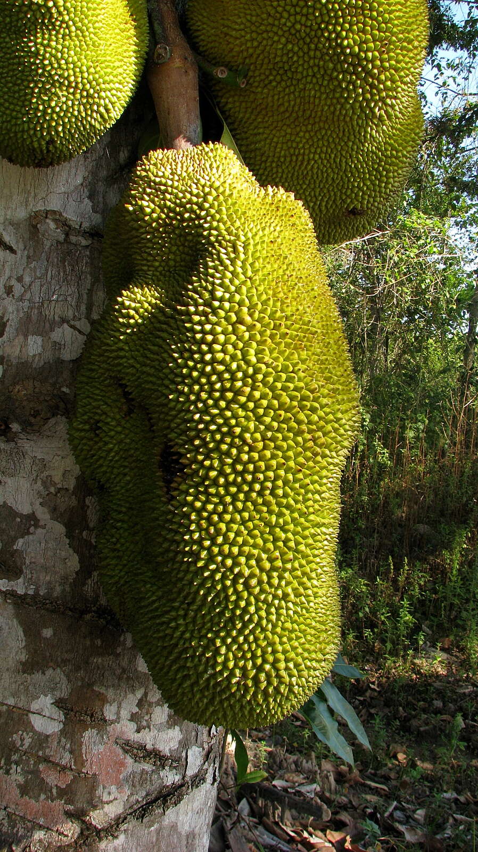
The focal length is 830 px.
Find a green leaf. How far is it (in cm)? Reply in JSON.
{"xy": [344, 711], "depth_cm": 90.9}
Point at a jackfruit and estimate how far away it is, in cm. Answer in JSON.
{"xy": [219, 438], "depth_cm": 65.4}
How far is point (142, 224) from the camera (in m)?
0.732
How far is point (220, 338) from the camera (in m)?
0.666
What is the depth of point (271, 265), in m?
0.698
